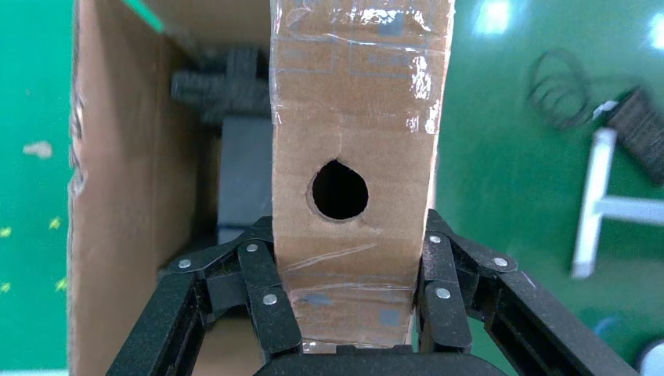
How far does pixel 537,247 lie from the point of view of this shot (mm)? 533
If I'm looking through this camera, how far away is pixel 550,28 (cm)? 49.1
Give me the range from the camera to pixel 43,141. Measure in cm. 44.5
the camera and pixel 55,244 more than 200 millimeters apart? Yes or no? yes
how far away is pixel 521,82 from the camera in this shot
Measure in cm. 49.7
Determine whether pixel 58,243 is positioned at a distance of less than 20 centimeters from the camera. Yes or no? no
